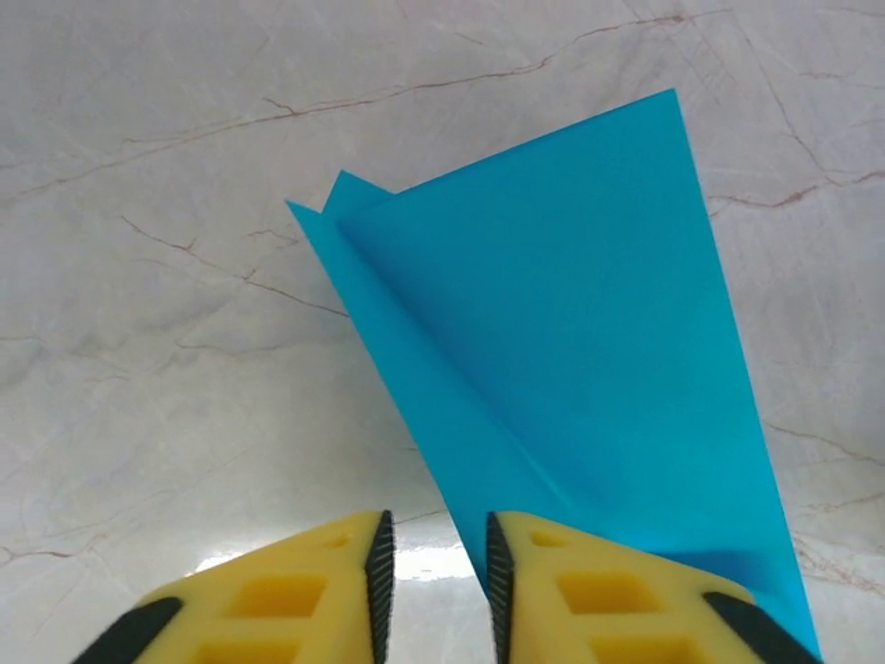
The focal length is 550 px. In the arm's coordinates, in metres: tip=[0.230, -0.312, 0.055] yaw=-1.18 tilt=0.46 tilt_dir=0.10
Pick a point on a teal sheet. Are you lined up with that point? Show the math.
Teal sheet: at (535, 296)
Going straight down, the gripper lands at: (415, 476)
Gap right in the picture ≈ 0.029 m
Gap up in the picture ≈ 0.043 m
Picture right, in the arm's axes = (cos(yaw), sin(yaw)) = (cos(-1.18), sin(-1.18)) = (0.381, -0.925)
Picture up, in the arm's axes = (-sin(yaw), cos(yaw)) = (0.925, 0.381)
Move = gap right × picture right + gap up × picture up = 0.029 × (0.381, -0.925) + 0.043 × (0.925, 0.381) = (0.051, -0.010) m
Goal = tip + move = (0.230, -0.312) + (0.051, -0.010) = (0.281, -0.322) m
Length of the move = √(0.051² + (-0.010)²) = 0.052 m
Lined up (within 0.02 m)? 0.052 ≥ 0.02, so no
